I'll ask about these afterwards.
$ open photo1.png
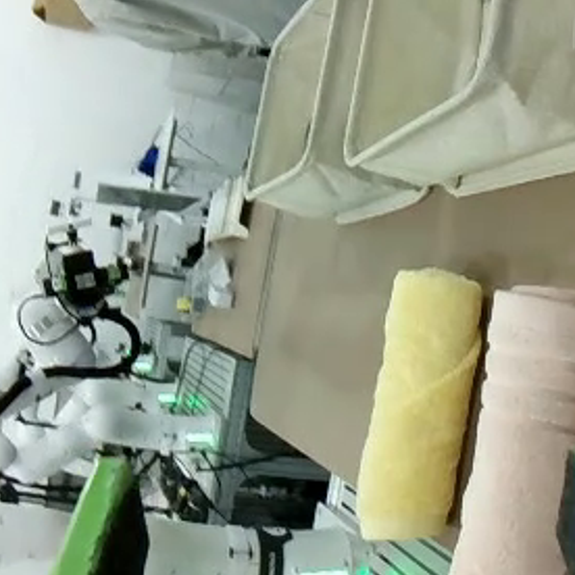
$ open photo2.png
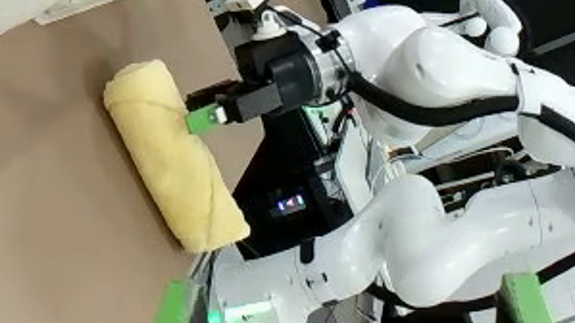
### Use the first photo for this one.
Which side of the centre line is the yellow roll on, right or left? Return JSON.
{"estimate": "right"}

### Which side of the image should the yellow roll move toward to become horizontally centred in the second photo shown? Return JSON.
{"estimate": "right"}

